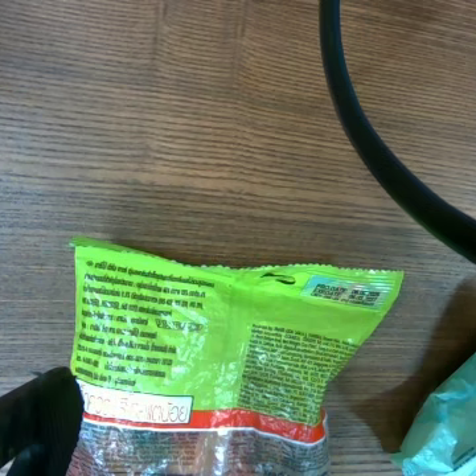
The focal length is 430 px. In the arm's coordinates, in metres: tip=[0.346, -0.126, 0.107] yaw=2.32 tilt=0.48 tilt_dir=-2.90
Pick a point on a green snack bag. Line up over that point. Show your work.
Green snack bag: at (214, 345)
Spot straight below the gripper: (242, 309)
Gap right in the image ≈ -0.012 m
Gap up in the image ≈ -0.014 m
Image right, in the arm's axes = (cos(yaw), sin(yaw)) = (cos(2.32), sin(2.32)) = (-0.681, 0.732)
Image up, in the arm's axes = (-sin(yaw), cos(yaw)) = (-0.732, -0.681)
Move = gap right * image right + gap up * image up = -0.012 * (-0.681, 0.732) + (-0.014) * (-0.732, -0.681) = (0.018, 0.001) m
New position = tip + move = (0.346, -0.126) + (0.018, 0.001) = (0.364, -0.125) m
Distance to move = sqrt(0.018^2 + 0.001^2) = 0.018 m
Lined up before the move (within 0.02 m)? 0.018 < 0.02, so yes
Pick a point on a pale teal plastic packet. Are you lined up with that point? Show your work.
Pale teal plastic packet: at (459, 442)
Spot straight below the gripper: (242, 309)
Gap right in the image ≈ 0.109 m
Gap up in the image ≈ -0.072 m
Image right, in the arm's axes = (cos(yaw), sin(yaw)) = (cos(2.32), sin(2.32)) = (-0.681, 0.732)
Image up, in the arm's axes = (-sin(yaw), cos(yaw)) = (-0.732, -0.681)
Move = gap right * image right + gap up * image up = 0.109 * (-0.681, 0.732) + (-0.072) * (-0.732, -0.681) = (-0.022, 0.129) m
New position = tip + move = (0.346, -0.126) + (-0.022, 0.129) = (0.324, 0.003) m
Distance to move = sqrt((-0.022)^2 + 0.129^2) = 0.131 m
Lined up (within 0.02 m)? 0.131 >= 0.02, so no
